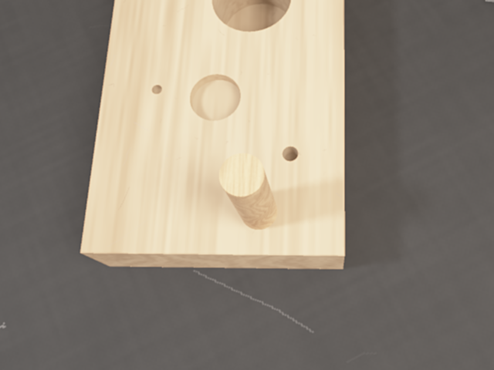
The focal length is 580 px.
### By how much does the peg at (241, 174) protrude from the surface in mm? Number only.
48

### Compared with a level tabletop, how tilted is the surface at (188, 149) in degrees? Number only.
0

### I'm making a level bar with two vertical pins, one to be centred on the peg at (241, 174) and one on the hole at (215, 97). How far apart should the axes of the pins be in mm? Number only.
55

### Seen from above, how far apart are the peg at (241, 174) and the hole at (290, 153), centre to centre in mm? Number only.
28

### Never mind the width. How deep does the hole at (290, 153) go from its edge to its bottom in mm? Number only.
8

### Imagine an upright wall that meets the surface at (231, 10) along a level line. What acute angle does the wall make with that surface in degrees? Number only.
0

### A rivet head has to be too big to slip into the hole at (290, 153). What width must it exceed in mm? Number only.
7

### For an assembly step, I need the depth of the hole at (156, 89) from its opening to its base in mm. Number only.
3

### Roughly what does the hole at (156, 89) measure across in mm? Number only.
5

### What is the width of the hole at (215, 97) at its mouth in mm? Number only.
22

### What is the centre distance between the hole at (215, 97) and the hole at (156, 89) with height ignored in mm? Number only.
26

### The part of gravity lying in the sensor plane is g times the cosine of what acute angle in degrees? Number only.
71

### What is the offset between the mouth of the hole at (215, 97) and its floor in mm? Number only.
5

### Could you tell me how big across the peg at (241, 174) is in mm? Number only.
15

